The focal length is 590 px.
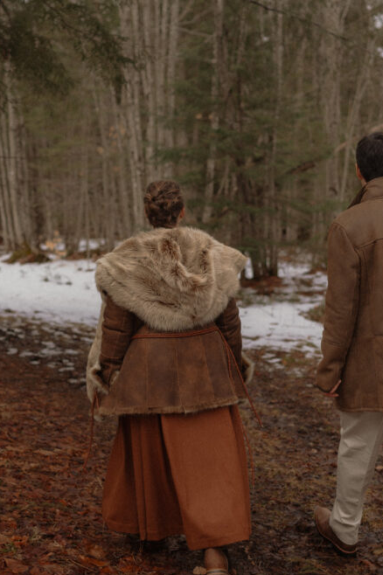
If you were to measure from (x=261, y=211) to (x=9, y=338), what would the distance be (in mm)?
5237

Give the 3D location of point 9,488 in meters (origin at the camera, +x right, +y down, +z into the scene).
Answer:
(-1.22, 1.35, 4.02)

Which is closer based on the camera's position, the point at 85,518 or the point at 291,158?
the point at 85,518

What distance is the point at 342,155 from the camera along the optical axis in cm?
1645

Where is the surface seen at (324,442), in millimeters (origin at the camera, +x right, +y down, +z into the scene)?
(1210, 1406, 5434)

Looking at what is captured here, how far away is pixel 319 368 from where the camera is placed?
305 centimetres

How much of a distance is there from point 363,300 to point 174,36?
1172cm

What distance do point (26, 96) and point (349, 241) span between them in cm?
523

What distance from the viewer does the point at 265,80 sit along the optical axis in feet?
37.5

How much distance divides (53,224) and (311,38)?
21149 millimetres

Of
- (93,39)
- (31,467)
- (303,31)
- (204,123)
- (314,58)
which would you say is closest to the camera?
(31,467)

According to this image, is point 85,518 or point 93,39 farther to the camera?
point 93,39

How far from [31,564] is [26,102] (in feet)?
18.5

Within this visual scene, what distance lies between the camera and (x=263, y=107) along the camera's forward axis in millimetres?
11456

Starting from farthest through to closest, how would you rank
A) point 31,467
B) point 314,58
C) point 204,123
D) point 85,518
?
point 314,58 → point 204,123 → point 31,467 → point 85,518

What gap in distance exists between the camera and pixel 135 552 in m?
3.41

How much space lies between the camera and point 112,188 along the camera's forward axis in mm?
19326

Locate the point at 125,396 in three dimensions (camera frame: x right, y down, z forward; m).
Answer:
(-0.34, 0.56, 3.08)

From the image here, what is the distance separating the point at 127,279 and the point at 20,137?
16783 mm

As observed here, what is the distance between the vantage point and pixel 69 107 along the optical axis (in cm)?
752

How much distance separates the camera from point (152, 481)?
3181 millimetres

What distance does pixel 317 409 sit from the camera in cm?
635

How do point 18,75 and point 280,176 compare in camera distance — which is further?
point 280,176
